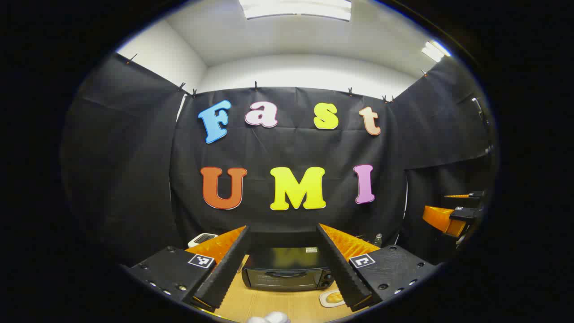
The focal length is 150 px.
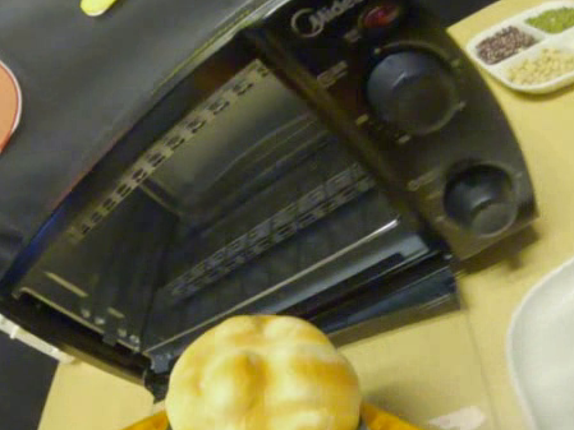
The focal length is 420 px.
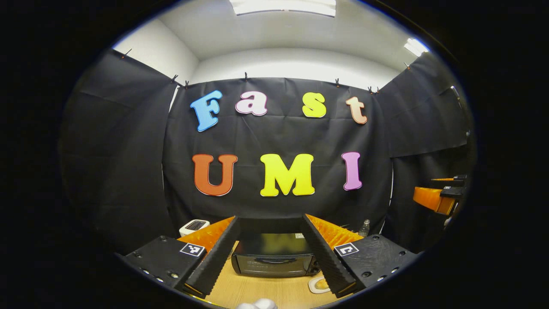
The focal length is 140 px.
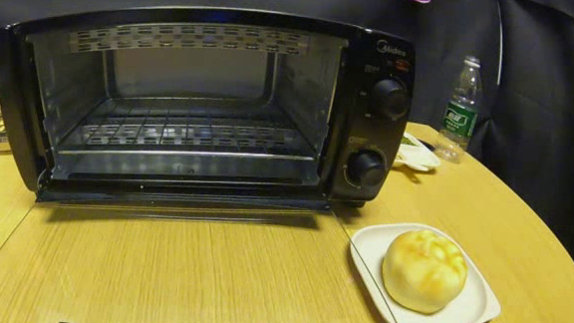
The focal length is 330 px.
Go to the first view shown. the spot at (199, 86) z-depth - 108.7 centimetres
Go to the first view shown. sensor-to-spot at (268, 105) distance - 96.0 centimetres
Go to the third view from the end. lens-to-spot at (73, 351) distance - 28.5 centimetres
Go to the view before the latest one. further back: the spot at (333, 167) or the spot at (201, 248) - the spot at (333, 167)
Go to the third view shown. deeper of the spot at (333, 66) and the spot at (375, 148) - the spot at (333, 66)
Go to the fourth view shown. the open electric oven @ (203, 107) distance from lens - 41.0 centimetres
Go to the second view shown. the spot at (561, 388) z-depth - 16.1 centimetres
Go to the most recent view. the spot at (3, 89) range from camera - 17.1 centimetres
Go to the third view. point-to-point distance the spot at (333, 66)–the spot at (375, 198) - 149.6 centimetres
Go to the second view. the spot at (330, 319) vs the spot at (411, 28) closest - the spot at (411, 28)
